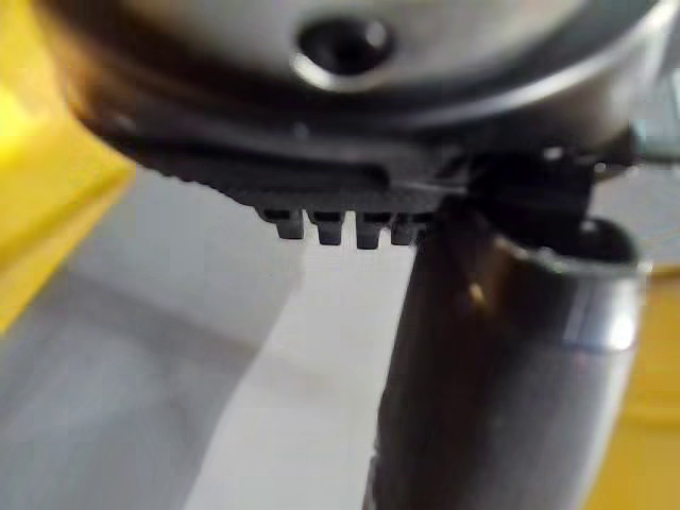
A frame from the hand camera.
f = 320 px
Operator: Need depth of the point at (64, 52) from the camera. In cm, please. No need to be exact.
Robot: 5 cm
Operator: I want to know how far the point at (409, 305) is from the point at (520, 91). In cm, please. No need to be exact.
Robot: 4 cm
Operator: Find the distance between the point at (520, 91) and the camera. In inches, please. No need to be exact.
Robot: 2 in
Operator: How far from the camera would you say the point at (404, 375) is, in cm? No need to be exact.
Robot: 6 cm
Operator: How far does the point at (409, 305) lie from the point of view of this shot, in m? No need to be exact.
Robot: 0.06 m
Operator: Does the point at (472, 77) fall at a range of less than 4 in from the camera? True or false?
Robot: True
